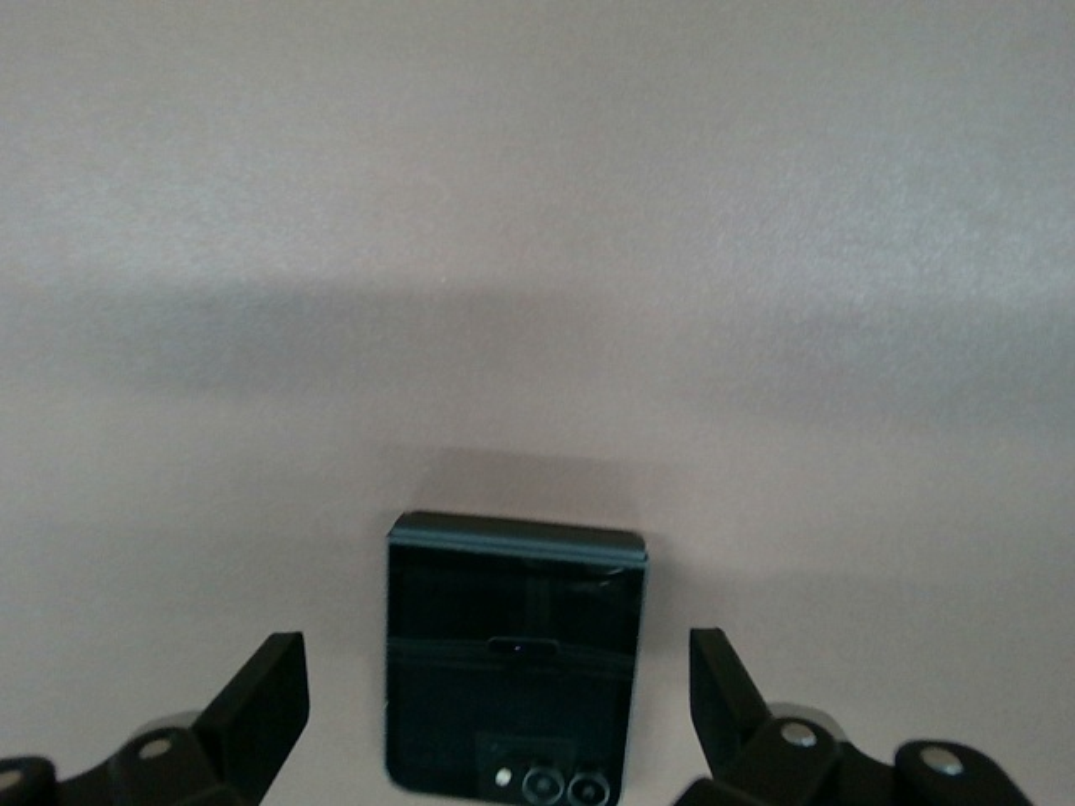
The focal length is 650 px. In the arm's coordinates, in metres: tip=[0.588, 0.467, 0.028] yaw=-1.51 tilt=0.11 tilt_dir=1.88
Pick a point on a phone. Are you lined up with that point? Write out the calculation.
Phone: at (516, 655)
Going straight down, the gripper lands at: (506, 619)
Gap right in the picture ≈ 0.002 m
Gap up in the picture ≈ -0.011 m
Picture right, in the arm's axes = (cos(yaw), sin(yaw)) = (cos(-1.51), sin(-1.51)) = (0.061, -0.998)
Picture up, in the arm's axes = (-sin(yaw), cos(yaw)) = (0.998, 0.061)
Move = gap right · picture right + gap up · picture up = 0.002 · (0.061, -0.998) + (-0.011) · (0.998, 0.061) = (-0.011, -0.003) m
New position = tip + move = (0.588, 0.467) + (-0.011, -0.003) = (0.577, 0.464) m
Length of the move = √((-0.011)² + (-0.003)²) = 0.011 m
Lined up (within 0.02 m)? 0.011 < 0.02, so yes
